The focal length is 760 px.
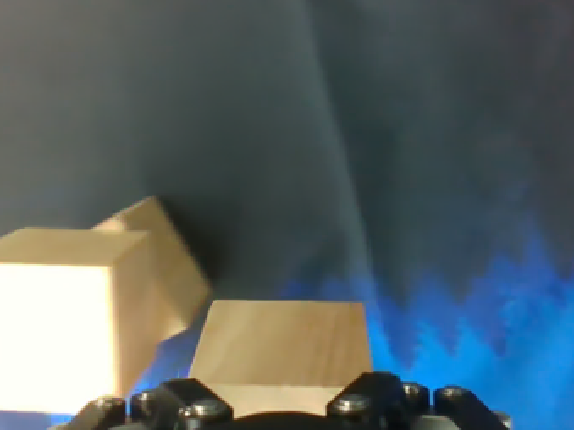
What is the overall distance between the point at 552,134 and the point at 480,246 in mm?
66

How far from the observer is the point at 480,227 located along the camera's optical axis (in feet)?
1.261

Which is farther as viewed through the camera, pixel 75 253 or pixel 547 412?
pixel 547 412

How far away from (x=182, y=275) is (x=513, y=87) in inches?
7.36

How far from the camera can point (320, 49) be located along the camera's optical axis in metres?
0.374

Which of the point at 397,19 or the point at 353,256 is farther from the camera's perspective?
the point at 353,256

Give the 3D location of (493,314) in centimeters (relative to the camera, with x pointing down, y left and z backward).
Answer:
(5.0, -10.5, -39.3)

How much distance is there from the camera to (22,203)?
407 millimetres

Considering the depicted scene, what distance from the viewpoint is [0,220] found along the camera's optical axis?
41.0 cm

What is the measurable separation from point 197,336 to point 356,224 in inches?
4.12

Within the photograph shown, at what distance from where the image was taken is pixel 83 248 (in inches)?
12.51

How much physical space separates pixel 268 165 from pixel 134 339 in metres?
0.118

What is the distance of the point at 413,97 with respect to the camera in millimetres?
374

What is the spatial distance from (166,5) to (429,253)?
181mm

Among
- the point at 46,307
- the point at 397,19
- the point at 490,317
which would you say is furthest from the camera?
the point at 490,317

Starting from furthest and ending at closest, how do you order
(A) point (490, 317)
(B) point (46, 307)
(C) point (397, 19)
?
(A) point (490, 317) → (C) point (397, 19) → (B) point (46, 307)

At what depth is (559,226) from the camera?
38.0 cm

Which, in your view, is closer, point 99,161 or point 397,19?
point 397,19

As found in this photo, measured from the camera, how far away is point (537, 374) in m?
0.397

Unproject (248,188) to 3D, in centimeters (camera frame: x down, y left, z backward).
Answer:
(-1.4, 2.0, -39.3)

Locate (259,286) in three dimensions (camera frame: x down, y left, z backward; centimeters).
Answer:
(3.8, 1.4, -40.3)

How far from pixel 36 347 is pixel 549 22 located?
0.886ft

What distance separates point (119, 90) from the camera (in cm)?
38.9
